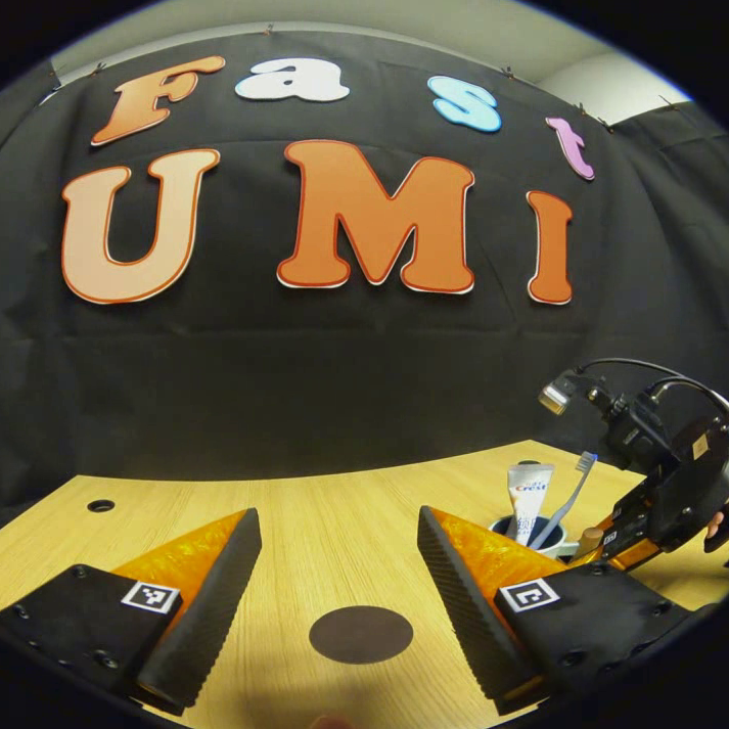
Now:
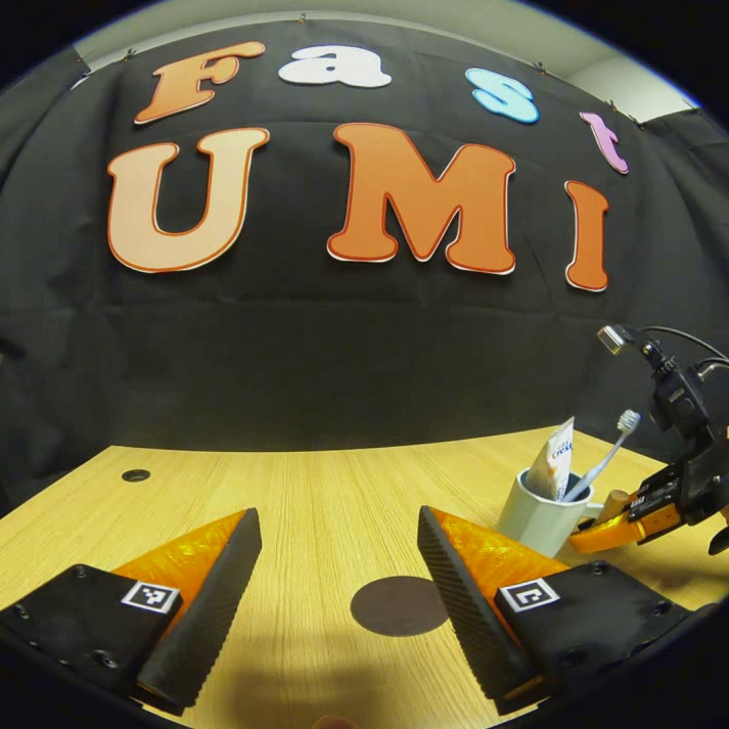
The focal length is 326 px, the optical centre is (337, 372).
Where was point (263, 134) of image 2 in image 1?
[213, 155]
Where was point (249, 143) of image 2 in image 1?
[200, 166]
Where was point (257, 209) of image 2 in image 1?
[206, 235]
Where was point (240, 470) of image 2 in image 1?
[203, 500]
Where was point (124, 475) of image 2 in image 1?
[89, 506]
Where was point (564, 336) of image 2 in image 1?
[528, 352]
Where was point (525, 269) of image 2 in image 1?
[484, 286]
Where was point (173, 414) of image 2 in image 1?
[133, 445]
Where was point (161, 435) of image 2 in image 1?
[122, 465]
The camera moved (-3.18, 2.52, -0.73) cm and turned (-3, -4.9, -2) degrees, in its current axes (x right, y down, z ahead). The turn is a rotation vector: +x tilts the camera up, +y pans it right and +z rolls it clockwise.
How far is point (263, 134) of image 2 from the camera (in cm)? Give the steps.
Match in image 1: (213, 155)
Lens distortion: too large to triangulate
Depth ≈ 43.2 cm
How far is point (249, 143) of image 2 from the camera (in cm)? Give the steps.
Match in image 1: (200, 166)
Lens distortion: too large to triangulate
Depth ≈ 43.5 cm
